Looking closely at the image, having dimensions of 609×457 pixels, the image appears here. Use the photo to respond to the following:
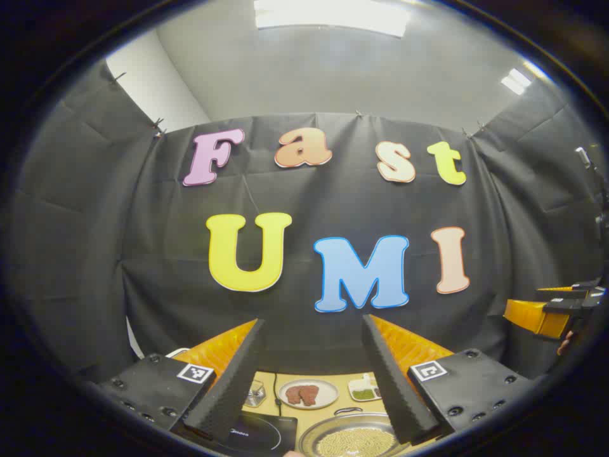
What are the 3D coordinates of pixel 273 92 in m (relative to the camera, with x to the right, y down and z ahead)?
(-0.449, -2.120, 2.188)

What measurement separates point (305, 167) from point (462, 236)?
805mm

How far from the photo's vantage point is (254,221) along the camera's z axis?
32.04 inches

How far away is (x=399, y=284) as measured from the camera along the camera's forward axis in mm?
694

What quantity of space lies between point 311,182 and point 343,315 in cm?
63.1

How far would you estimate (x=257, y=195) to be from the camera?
2.787 feet

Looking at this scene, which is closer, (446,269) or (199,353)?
(199,353)

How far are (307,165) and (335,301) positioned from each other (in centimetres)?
67.1

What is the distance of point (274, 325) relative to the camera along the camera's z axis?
2.298 ft

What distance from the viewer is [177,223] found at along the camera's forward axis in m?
0.80

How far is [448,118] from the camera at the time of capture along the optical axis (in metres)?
1.95

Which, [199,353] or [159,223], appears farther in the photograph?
[159,223]

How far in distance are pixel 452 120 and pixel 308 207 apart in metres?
2.97

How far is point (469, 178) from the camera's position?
2.610 ft

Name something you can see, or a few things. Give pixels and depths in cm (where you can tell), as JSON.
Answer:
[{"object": "flat black induction cooktop", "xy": [259, 435]}, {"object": "light wooden table", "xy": [341, 381], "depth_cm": 59.8}]

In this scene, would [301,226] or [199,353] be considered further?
[301,226]

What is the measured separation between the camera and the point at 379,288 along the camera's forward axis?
2.308 ft

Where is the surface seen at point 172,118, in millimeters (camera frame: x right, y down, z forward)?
(-1660, -1558, 1765)
